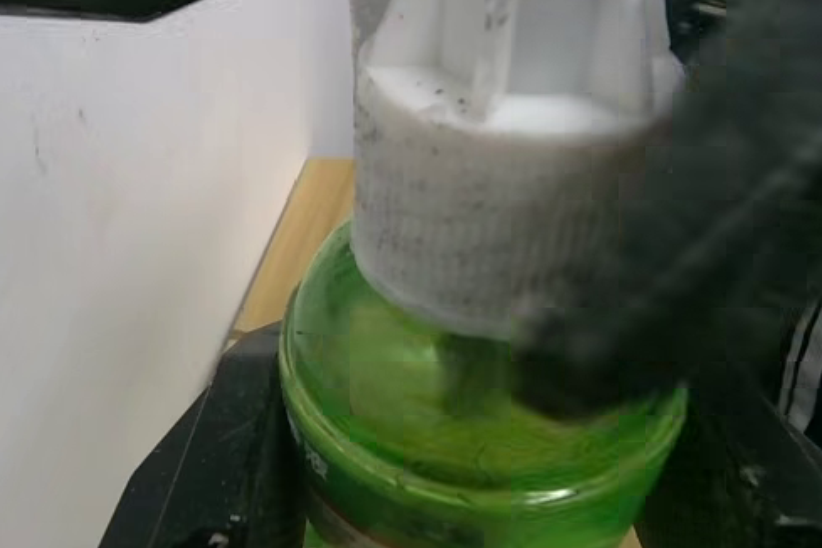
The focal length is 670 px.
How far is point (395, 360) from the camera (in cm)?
6.0
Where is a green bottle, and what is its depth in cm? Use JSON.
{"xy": [473, 508], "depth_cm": 5.8}
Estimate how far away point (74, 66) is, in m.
0.246
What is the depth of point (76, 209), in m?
0.252
